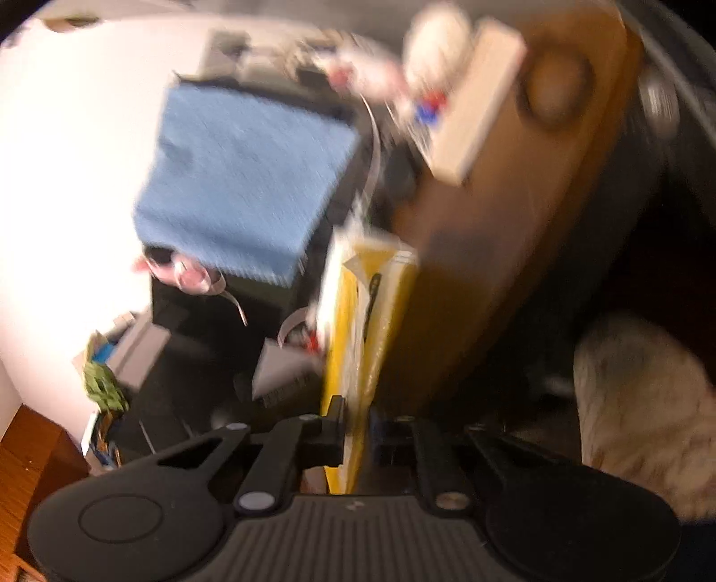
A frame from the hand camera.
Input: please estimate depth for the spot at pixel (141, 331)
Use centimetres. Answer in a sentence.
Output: The spot at pixel (141, 331) appears at a camera distance of 77.6 centimetres.
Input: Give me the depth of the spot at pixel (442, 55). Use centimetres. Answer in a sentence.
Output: Along the camera's viewing axis, the spot at pixel (442, 55) is 16.6 centimetres out.
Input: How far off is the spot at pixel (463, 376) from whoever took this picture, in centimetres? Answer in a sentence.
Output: In camera coordinates, the spot at pixel (463, 376) has a depth of 17.7 centimetres.
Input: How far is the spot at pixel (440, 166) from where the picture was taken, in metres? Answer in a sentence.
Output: The depth of the spot at pixel (440, 166) is 0.213 metres.
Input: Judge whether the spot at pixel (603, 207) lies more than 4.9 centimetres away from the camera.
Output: Yes.
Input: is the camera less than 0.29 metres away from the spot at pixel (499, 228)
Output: Yes.
